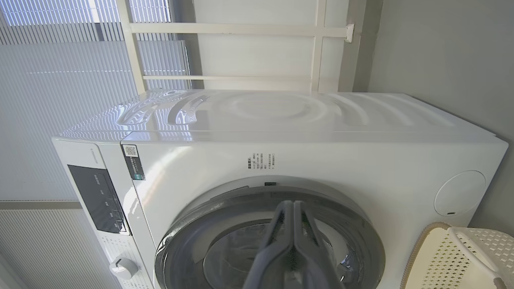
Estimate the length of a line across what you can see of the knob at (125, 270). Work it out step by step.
Real size ≈ 5.1 cm
Edges: (114, 260), (132, 276)
Size in the image = √((132 - 114)² + (276 - 260)²) = 24 px
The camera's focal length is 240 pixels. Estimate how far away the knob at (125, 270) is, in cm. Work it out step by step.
Distance = focal length · real size / size in the image = 240 · 5.1 / 24 = 51.0 cm
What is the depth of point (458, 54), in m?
0.55
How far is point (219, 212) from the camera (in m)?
0.39
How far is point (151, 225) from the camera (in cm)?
45.9
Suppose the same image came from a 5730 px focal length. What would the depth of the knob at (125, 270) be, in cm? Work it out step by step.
Distance = focal length · real size / size in the image = 5730 · 5.1 / 24 = 1217.6 cm
